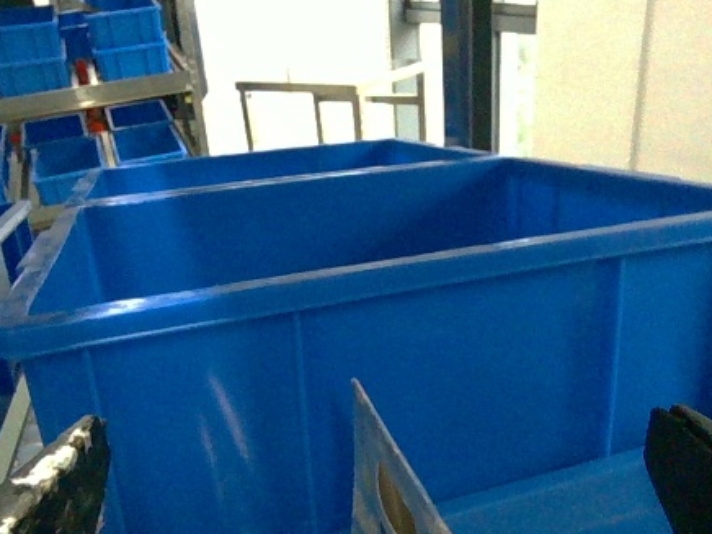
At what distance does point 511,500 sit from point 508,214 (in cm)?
39.8

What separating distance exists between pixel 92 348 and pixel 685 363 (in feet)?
1.154

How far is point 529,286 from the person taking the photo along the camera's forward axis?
0.363 meters

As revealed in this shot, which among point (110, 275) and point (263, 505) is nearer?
point (263, 505)

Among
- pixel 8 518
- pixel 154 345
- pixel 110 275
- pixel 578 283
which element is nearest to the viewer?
pixel 8 518

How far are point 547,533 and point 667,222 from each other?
0.191 m

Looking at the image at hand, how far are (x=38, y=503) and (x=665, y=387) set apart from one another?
1.377ft

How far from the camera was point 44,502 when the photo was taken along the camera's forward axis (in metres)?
0.076

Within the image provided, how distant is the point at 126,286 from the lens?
622 mm

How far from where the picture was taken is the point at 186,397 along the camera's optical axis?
0.316 metres

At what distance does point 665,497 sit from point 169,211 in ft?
1.898

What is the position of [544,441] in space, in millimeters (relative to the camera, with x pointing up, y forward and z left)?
(-105, 398, -113)

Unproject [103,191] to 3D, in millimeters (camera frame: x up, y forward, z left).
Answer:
(95, 818, 318)

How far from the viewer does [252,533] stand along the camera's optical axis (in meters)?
0.351

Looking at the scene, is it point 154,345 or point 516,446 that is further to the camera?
point 516,446

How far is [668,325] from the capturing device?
407mm

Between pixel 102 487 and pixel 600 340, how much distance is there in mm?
346

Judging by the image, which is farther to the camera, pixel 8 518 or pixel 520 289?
pixel 520 289

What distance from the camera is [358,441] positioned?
0.275 m

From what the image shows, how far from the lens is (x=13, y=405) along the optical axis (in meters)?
0.631

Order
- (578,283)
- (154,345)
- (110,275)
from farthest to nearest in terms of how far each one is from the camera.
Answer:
(110,275), (578,283), (154,345)

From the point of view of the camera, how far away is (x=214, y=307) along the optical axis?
30.3 cm

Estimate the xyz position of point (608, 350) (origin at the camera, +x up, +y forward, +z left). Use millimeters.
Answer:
(-49, 393, -148)
